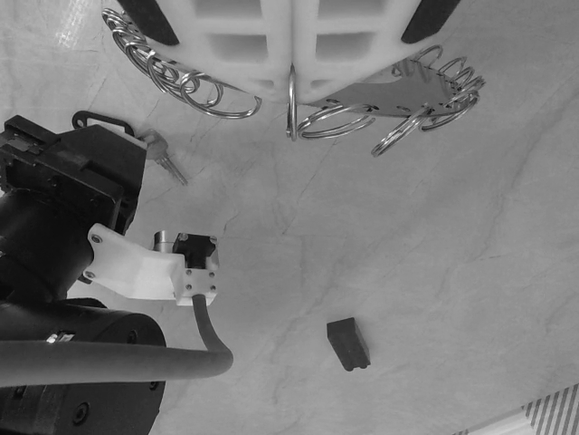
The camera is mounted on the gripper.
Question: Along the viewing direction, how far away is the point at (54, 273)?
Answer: 17.5 cm

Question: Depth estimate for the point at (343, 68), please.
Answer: 7.3 cm

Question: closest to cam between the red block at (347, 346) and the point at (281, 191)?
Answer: the point at (281, 191)

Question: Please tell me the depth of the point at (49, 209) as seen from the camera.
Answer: 18.2 cm

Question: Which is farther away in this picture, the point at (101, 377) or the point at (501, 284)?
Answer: the point at (501, 284)

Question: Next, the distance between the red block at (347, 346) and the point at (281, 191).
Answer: 19.3 cm

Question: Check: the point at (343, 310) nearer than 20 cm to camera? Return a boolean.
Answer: false

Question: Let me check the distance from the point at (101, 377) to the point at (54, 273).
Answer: 12.3 cm

